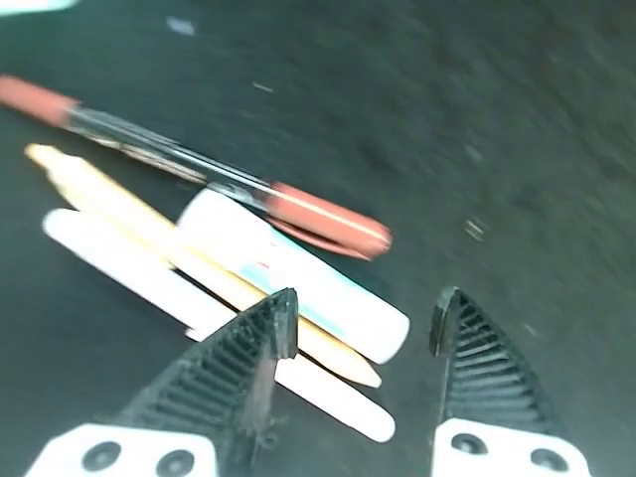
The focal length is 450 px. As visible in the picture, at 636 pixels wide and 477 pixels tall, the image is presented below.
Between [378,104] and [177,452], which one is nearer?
[177,452]

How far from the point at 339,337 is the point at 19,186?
0.150 metres

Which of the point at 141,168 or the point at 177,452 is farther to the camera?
the point at 141,168

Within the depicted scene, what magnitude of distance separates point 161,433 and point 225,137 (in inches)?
5.35

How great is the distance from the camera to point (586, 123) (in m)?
0.189

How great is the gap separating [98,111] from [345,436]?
6.85 inches

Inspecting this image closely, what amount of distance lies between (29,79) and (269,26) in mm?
103

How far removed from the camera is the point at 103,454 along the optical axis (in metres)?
0.074

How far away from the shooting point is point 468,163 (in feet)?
0.623

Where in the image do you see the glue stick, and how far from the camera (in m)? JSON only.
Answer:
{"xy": [253, 249], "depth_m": 0.179}

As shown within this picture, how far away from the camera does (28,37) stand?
0.186 m

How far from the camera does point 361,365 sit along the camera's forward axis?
0.191m

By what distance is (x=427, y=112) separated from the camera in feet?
0.620

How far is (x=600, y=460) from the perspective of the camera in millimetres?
201

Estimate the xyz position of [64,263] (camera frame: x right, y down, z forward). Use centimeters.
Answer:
(-10.8, 1.4, 19.6)

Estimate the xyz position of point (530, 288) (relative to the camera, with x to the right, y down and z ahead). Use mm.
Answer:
(93, 24, 194)

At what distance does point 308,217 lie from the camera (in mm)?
180
